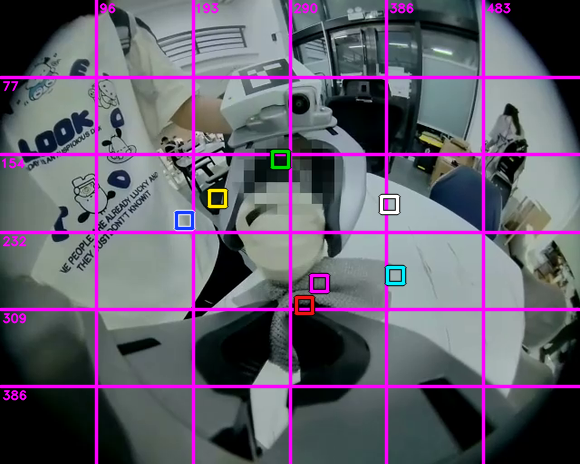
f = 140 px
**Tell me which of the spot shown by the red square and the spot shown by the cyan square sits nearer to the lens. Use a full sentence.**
That would be the spot shown by the red square.

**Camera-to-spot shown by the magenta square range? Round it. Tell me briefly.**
It's 10 cm away.

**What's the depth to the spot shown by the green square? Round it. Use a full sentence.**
The camera is 11 cm from the spot shown by the green square.

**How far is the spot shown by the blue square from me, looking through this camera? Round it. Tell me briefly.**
Somewhere near 22 cm.

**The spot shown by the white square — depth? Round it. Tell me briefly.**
33 cm from the camera.

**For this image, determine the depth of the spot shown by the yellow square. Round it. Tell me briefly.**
Close to 109 cm.

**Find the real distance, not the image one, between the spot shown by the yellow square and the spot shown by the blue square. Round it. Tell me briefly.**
Looks like 101 cm.

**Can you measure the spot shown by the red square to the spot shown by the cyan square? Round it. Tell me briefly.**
24 cm or so.

